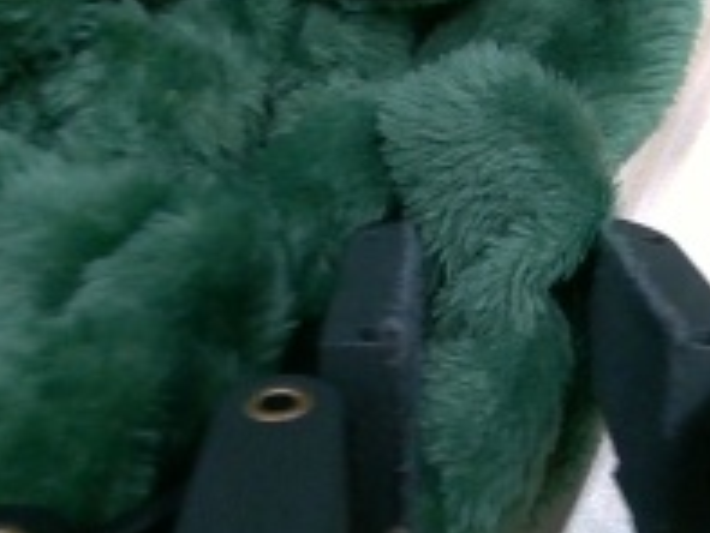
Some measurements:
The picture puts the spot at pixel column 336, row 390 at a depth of 7.5 cm.
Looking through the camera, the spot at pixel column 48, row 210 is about 9.0 cm away.
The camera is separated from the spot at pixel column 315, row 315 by 9.5 cm.
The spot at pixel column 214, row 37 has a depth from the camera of 11.1 cm.
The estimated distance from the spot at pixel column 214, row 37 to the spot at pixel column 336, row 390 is 6.0 cm.
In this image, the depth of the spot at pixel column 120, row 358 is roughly 8.4 cm.
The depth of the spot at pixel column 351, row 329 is 7.8 cm.
